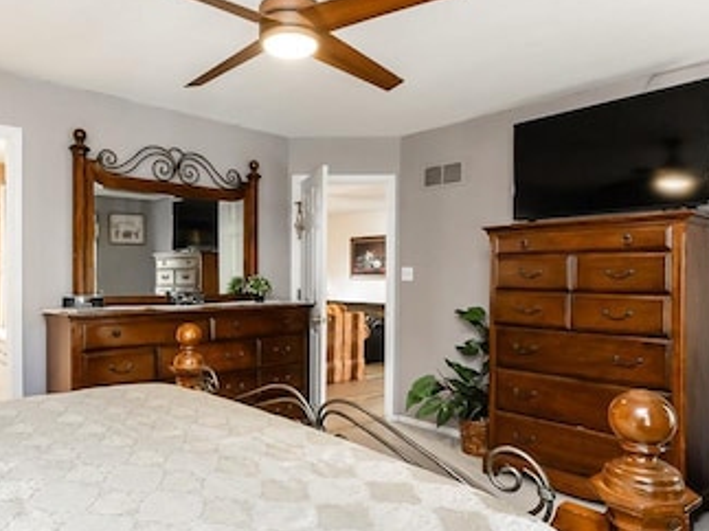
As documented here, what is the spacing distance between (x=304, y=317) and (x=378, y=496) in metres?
3.22

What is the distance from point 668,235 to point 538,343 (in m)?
0.91

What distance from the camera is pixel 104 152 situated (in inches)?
147

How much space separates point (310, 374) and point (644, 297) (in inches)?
97.6

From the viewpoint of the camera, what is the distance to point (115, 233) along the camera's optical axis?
3860mm

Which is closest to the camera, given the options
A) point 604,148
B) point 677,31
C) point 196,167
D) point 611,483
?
point 611,483

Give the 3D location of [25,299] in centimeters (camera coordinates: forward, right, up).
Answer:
(341, -211, -22)

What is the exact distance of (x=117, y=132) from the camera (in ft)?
12.6

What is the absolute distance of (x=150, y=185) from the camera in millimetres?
3975

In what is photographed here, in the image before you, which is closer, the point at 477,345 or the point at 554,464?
the point at 554,464

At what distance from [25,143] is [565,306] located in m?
3.44

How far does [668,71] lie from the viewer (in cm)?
349

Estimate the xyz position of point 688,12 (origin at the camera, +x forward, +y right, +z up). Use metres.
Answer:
(2.75, 1.52, 1.16)

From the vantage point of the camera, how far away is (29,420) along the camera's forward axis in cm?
167

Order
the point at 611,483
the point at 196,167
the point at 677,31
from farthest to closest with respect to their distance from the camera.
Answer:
the point at 196,167 > the point at 677,31 > the point at 611,483

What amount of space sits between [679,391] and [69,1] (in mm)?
3405

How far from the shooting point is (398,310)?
501 cm

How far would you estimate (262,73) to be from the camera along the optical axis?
340cm

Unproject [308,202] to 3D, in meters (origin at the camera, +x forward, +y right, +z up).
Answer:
(4.56, -0.40, 0.50)

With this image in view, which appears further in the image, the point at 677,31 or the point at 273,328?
the point at 273,328

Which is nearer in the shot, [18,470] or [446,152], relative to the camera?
[18,470]

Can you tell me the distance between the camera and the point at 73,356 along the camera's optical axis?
3134mm

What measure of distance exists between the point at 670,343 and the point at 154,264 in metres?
3.30
